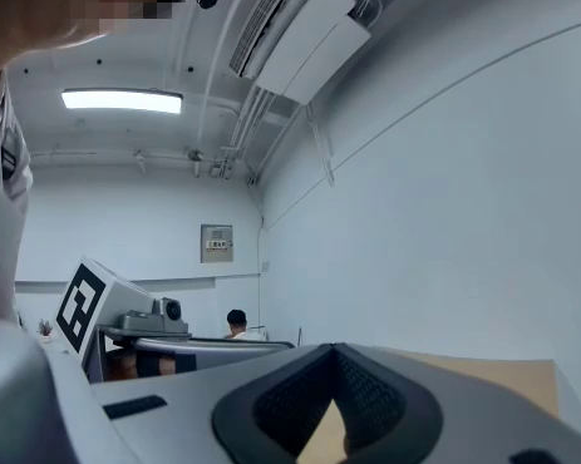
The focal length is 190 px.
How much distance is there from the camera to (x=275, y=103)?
6.675ft

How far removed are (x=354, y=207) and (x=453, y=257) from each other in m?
0.715

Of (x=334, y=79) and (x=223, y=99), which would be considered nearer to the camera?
(x=334, y=79)

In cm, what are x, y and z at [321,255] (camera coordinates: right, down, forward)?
(25.6, 19.0, 154.1)

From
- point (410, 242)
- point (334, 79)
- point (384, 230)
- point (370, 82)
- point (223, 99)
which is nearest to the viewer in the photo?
point (410, 242)

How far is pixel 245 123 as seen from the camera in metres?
2.049

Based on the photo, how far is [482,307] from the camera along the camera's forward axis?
19.59 inches

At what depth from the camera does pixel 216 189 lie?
281.5cm

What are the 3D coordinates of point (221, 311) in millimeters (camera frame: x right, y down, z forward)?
(-959, 1041, 2420)

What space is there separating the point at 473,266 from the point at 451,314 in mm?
249

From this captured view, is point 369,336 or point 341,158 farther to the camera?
point 341,158

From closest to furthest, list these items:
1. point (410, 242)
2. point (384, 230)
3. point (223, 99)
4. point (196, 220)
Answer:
point (410, 242), point (384, 230), point (223, 99), point (196, 220)

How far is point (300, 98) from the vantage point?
152.8cm

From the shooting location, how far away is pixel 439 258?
2.315 ft

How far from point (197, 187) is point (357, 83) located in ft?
7.829

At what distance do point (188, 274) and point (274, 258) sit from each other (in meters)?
1.139

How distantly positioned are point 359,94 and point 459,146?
3.069 feet

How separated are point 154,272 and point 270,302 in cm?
155.9

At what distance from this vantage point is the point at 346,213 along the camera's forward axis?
1.300m

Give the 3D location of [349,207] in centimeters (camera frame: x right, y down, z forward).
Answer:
(40.6, -17.7, 128.2)

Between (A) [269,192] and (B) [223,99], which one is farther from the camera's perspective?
(A) [269,192]

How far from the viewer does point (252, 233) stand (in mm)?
2855

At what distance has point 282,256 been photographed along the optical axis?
2.203 metres
